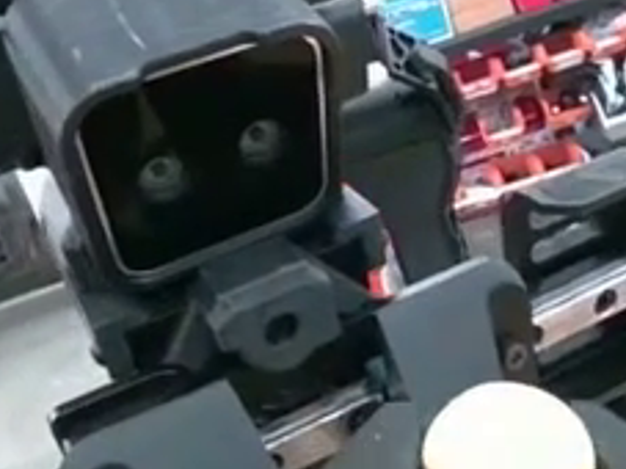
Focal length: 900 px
Camera distance of the point at column 583, row 175?
a) 19 cm
b) 38 cm
c) 146 cm
d) 74 cm
a) 19 cm
is the camera less than 9.3 cm away from the point at column 235, row 216
a) No
b) Yes
a) No
For the log: distance between the point at column 511, row 360 and the point at column 483, row 376? Round it.
1 cm.
Give me the depth of the point at column 597, row 142.
a) 77 cm
b) 219 cm
c) 129 cm
b) 219 cm
Can you measure the point at column 301, row 304 to the point at column 583, row 175?
a) 7 cm
b) 4 cm
a) 7 cm
If I drew a straight line from the point at column 235, row 216 to the point at column 597, row 142, how long would it be?
a) 386 cm
b) 215 cm
b) 215 cm
Compute the depth of the point at column 511, row 360 in camera coordinates.
a) 16 cm
b) 71 cm
c) 27 cm
d) 44 cm
a) 16 cm
Less than 8 cm between the lens and the point at column 497, row 291?
a) Yes
b) No
b) No
